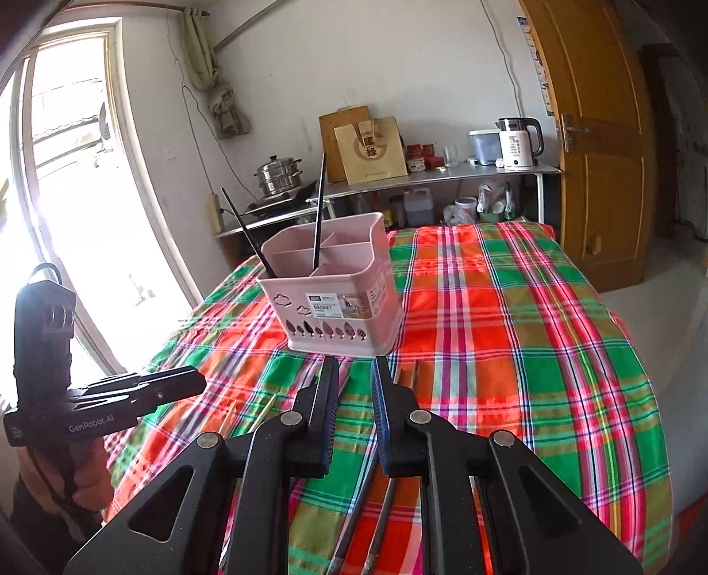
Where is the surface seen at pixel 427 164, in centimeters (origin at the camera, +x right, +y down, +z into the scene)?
(40.9, -71.6, 130.6)

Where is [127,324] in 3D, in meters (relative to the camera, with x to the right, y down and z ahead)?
(-2.804, 0.342, 2.539)

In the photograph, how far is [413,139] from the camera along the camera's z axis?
1352 mm

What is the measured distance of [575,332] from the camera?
0.761ft

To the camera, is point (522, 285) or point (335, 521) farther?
point (522, 285)

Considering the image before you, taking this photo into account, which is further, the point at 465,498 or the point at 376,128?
the point at 376,128

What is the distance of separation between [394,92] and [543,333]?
154.3 centimetres

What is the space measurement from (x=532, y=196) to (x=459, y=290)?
1256 mm

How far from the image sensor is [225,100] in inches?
51.17

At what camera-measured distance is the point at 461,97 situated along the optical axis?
1.13 m

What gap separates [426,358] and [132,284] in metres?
4.23

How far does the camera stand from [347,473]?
0.20 metres

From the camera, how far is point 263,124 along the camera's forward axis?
147.2cm

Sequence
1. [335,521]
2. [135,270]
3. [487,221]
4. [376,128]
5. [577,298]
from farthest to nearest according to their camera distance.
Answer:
1. [135,270]
2. [487,221]
3. [376,128]
4. [577,298]
5. [335,521]

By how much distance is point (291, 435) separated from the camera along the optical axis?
70mm

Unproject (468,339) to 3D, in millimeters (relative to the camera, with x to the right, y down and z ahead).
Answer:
(132, 48, 286)

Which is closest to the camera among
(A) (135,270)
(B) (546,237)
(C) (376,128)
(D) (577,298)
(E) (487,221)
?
(D) (577,298)

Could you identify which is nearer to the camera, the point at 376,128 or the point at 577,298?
the point at 577,298

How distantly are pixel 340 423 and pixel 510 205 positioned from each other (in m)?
1.49

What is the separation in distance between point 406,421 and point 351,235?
0.29 m

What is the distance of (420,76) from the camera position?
1120mm

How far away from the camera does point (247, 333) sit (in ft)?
1.36

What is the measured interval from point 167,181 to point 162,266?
47.4cm
